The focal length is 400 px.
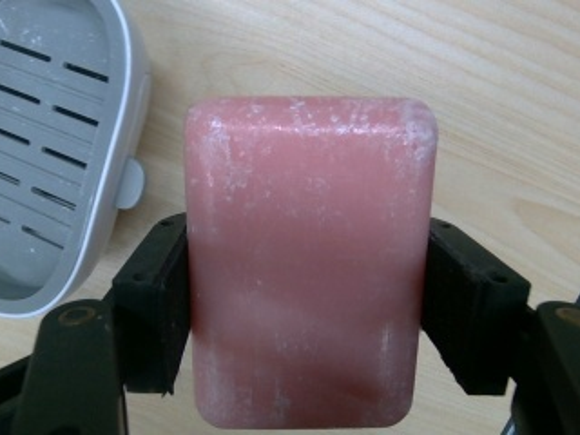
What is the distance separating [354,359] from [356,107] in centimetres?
5.1

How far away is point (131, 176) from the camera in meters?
0.139

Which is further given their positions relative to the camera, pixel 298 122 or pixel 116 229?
pixel 116 229

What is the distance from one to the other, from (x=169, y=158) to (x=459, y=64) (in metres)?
0.146

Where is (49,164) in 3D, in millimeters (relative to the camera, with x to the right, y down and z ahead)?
(-92, -20, 144)

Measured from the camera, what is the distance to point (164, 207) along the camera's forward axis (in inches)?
7.56

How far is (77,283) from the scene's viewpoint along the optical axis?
0.139 metres

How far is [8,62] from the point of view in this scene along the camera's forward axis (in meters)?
0.144

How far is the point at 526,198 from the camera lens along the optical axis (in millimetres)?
209

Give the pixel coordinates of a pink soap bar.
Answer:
[310,263]

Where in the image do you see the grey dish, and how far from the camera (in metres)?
[20, 154], 0.147 metres

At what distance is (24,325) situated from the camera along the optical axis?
19.5cm

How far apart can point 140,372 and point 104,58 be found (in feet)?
0.375

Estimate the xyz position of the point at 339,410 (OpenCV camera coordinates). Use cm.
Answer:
(1.0, 4.1, 8.4)

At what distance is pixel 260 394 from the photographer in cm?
8.3

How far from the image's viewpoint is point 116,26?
119 millimetres

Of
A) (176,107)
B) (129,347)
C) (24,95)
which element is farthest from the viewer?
(176,107)

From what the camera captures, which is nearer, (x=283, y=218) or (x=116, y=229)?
(x=283, y=218)

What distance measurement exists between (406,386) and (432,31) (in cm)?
16.6
